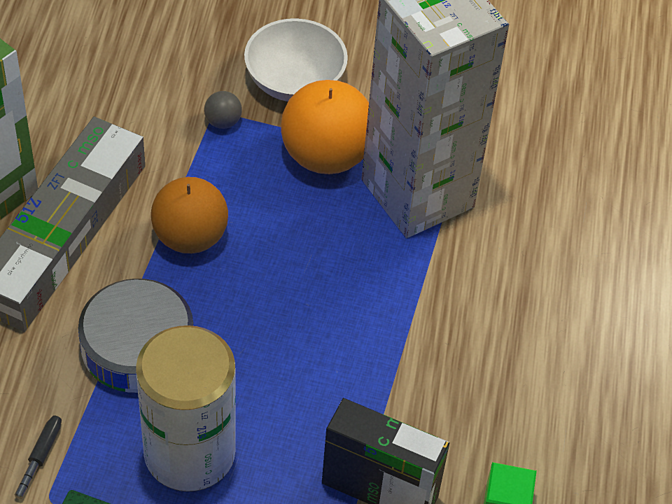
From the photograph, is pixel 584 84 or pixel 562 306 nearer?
pixel 562 306

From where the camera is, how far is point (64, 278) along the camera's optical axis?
1.28 meters

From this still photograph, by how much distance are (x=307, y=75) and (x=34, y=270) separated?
31.5 cm

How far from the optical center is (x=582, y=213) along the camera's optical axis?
1.34 m

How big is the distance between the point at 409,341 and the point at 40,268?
0.28 m

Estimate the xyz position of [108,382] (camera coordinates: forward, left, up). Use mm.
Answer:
(1208, 167, -96)

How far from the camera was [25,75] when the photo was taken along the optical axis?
1.40 m

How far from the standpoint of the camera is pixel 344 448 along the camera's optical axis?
3.696 ft

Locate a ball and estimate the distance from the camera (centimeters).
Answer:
(222, 109), 135.0 centimeters

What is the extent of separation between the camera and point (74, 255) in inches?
50.31

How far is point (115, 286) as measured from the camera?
1.23 meters

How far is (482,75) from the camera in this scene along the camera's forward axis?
1.20 metres

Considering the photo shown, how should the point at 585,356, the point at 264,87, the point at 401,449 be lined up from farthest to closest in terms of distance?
1. the point at 264,87
2. the point at 585,356
3. the point at 401,449

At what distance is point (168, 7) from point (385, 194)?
0.29 m

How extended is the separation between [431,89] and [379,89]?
0.08 meters

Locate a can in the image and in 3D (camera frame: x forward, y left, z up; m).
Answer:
[127,327], at (1.210, 0.154, -0.056)

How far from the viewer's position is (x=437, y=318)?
1.27 meters

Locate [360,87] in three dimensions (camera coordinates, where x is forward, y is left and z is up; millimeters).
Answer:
(1409, -21, 141)

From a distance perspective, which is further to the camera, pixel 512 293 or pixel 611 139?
pixel 611 139
